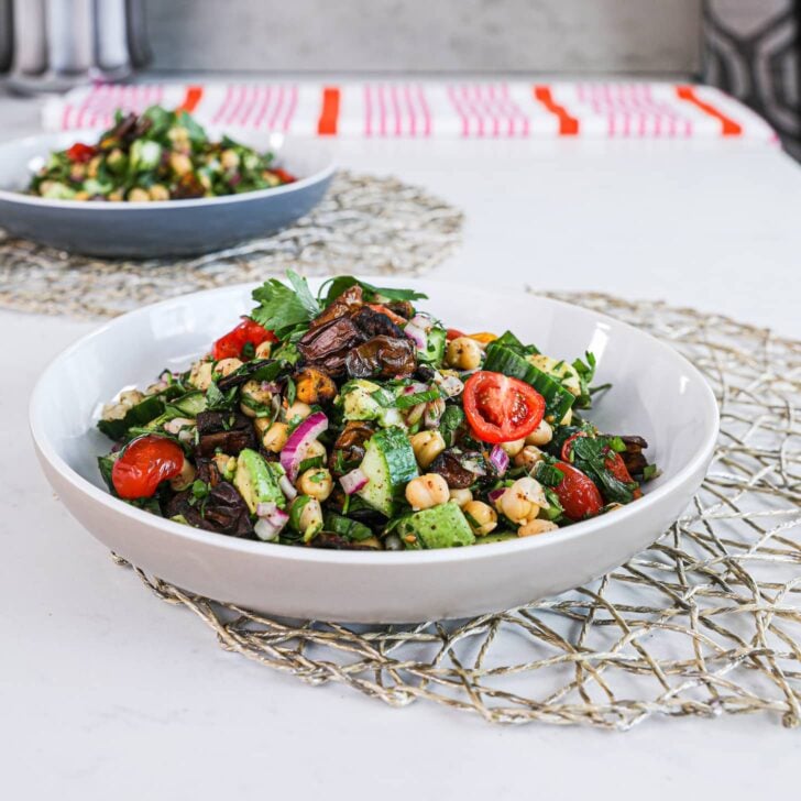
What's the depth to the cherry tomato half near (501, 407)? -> roughly 583mm
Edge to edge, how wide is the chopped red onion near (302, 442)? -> roughly 8mm
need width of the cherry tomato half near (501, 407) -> roughly 28mm
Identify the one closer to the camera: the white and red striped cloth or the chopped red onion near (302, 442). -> the chopped red onion
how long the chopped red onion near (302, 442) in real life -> roughly 23mm
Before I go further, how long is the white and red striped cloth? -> roughly 576mm
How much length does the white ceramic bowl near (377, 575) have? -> roughly 212mm
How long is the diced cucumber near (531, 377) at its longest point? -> roughly 37mm
